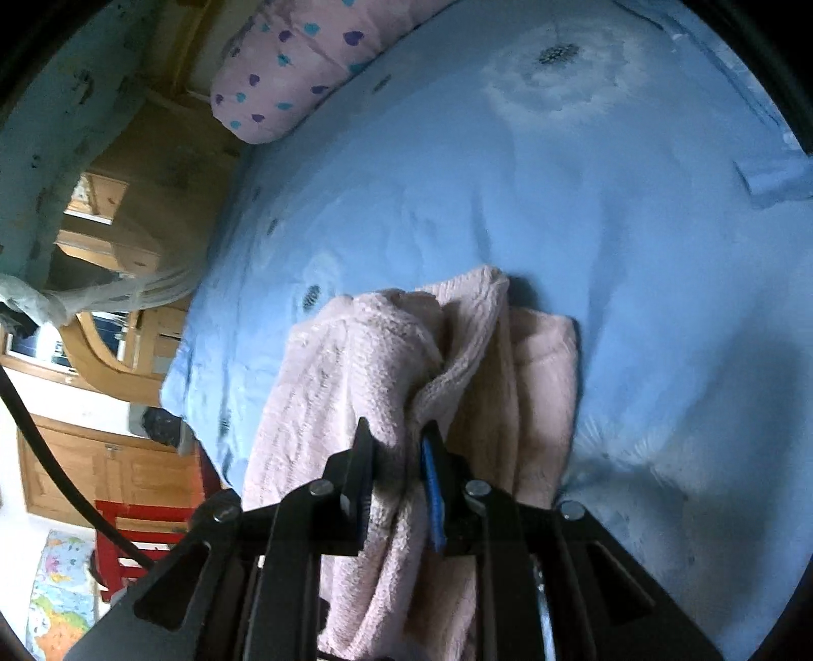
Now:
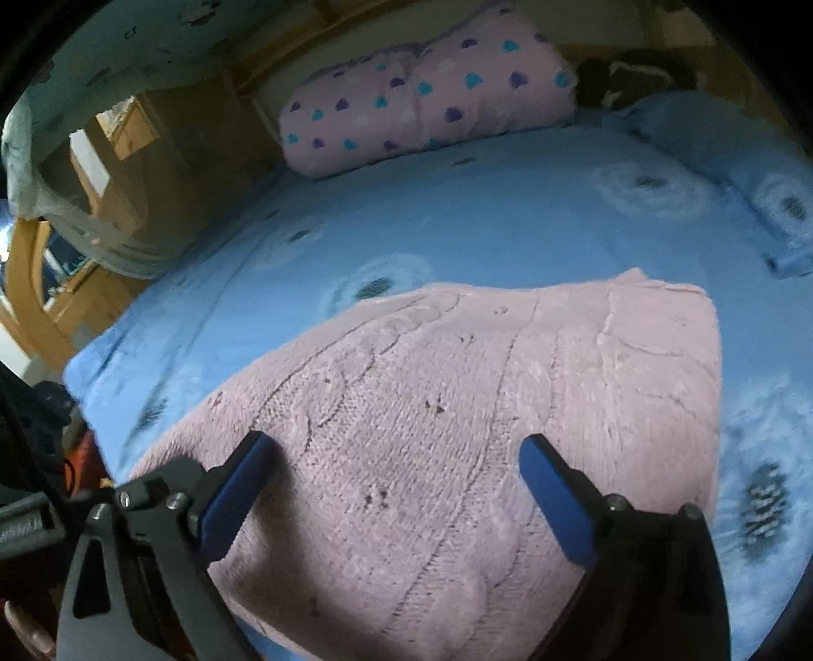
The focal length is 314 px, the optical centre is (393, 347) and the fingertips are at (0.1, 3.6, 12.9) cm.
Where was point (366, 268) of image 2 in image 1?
[307, 270]
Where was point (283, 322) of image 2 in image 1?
[275, 334]
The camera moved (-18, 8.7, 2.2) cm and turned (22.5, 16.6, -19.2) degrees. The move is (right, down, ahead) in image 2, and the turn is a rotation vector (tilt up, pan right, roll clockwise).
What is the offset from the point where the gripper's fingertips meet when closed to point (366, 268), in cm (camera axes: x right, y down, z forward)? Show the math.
In image 1: (307, 270)
Lens distortion: small
Without the rotation = (307, 270) rotated by (-22.5, -16.6, 19.2) degrees = (217, 350)
Shift in x = 217 - 366 = -149 px
Pixels from centre = 217 - 393 = -176 px
Depth = (focal length * move right - pixels from centre * move ahead) / shift = (314 * (-18) - (-176) * 2.2) / (-149) = (-5652 - (-387.2)) / (-149) = -5264.8 / (-149) = 35.3 cm
Right of the camera: about -3.1 cm
Down from the camera: about -9.1 cm
From the fingertips = (right, down, depth) - fingertips = (-3.1, -9.1, 35.3) - (0.1, 3.6, 12.9) = (-3.2, -12.7, 22.4) cm
Between the fingers? no
